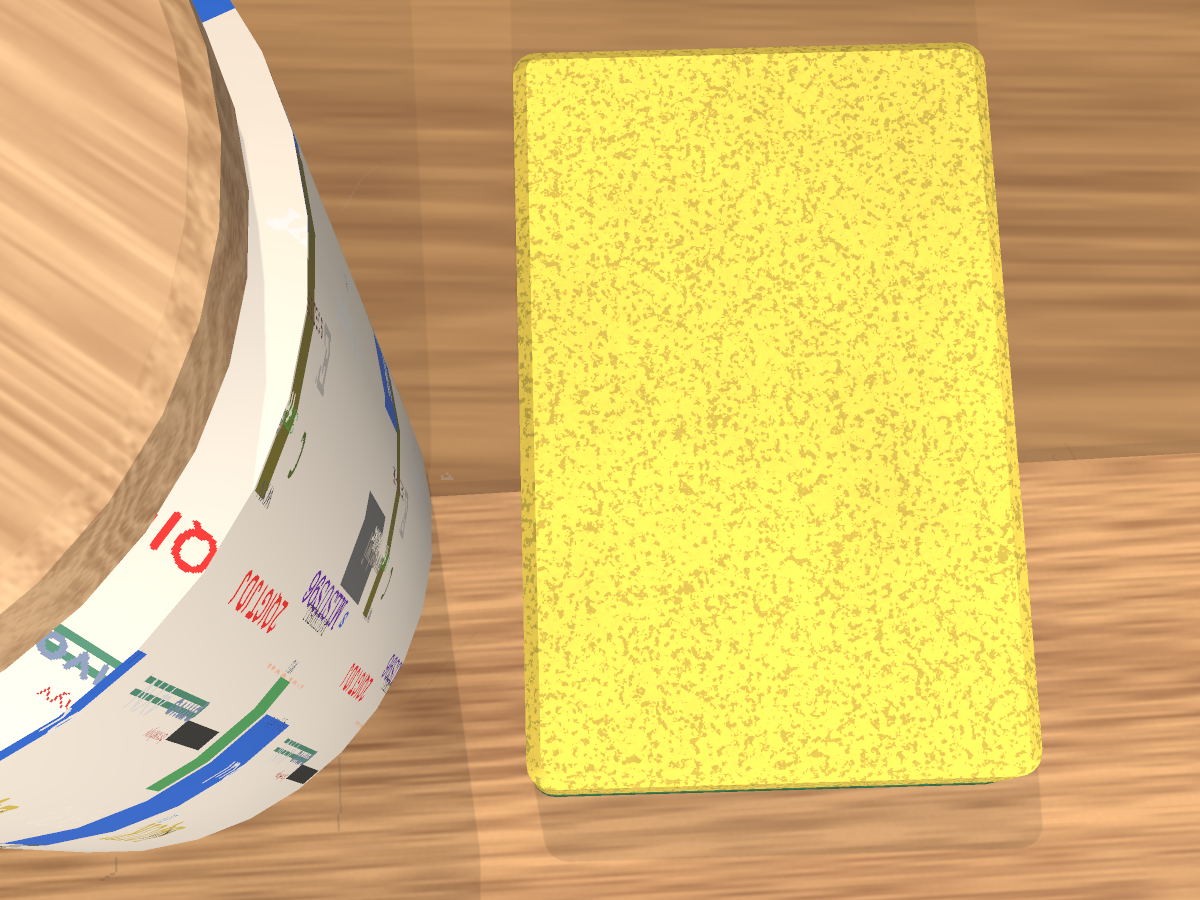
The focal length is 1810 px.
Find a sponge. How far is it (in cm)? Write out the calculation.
Pixel: (766, 424)
Edges: (766, 47), (784, 789)
Size in pixels = sqrt((784 - 766)^2 + (789 - 47)^2) = 742 px
Physical size ≈ 10.6 cm
Distance from the camera = focal length * physical size / size in pixels = 1810 * 10.6 / 742 = 25.9 cm
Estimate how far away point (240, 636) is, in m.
0.167
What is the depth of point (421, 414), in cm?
27.7
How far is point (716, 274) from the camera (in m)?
0.255
